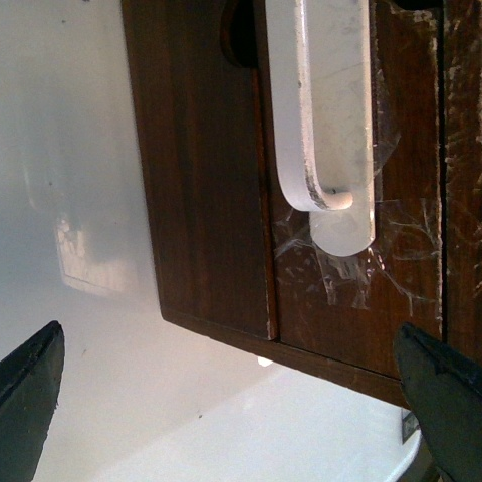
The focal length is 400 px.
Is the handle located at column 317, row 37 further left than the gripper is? no
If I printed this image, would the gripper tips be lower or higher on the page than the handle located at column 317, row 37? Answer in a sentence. The gripper tips are lower in the image.
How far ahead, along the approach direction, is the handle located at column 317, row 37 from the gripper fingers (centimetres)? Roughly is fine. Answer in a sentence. Depth-wise, along the approach, the handle located at column 317, row 37 lies in front of the fingers by 11 centimetres.
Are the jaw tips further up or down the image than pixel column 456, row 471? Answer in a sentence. The jaw tips are further up in the image.
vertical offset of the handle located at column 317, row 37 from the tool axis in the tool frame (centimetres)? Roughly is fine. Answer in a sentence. In gripper coordinates, the vertical correction needed to align with the handle located at column 317, row 37 is 6 centimetres up.
